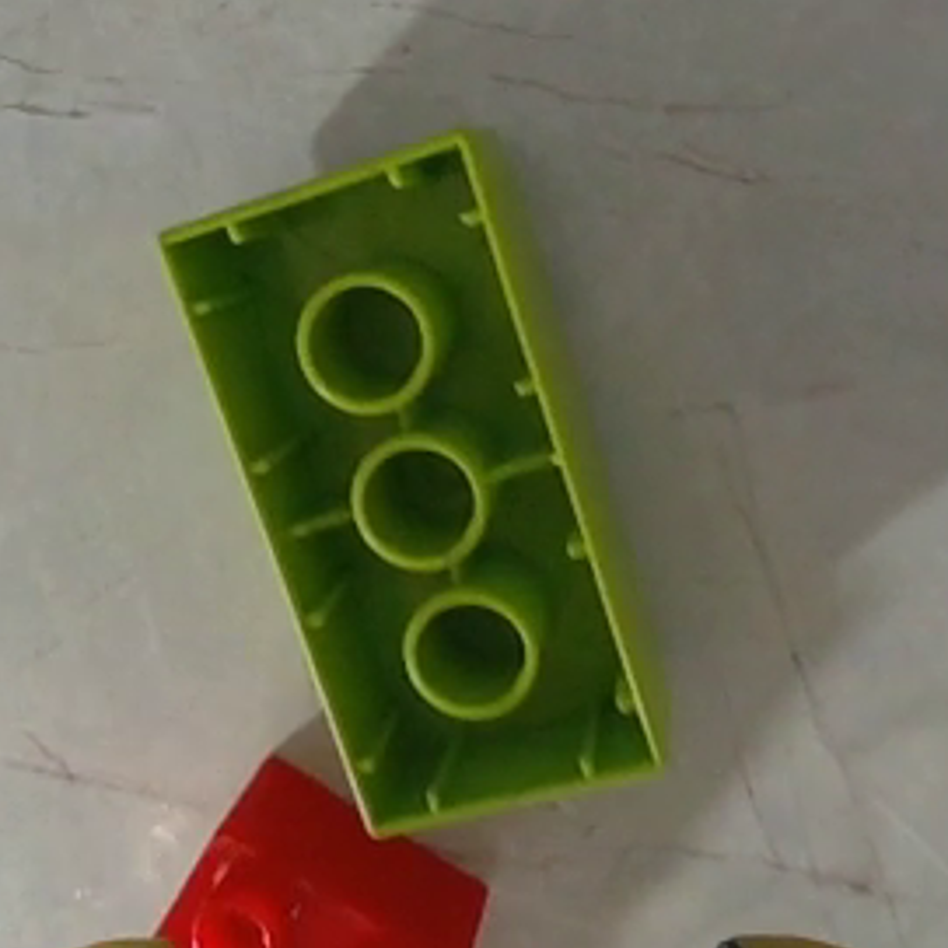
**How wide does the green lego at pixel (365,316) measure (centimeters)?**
3.2 cm.

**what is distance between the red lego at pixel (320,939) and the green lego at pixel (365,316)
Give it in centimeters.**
6.6 cm.

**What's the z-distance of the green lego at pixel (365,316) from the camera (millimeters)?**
132 mm.

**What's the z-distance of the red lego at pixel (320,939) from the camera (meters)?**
0.146 m.

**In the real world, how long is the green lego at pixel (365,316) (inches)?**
2.5 in.

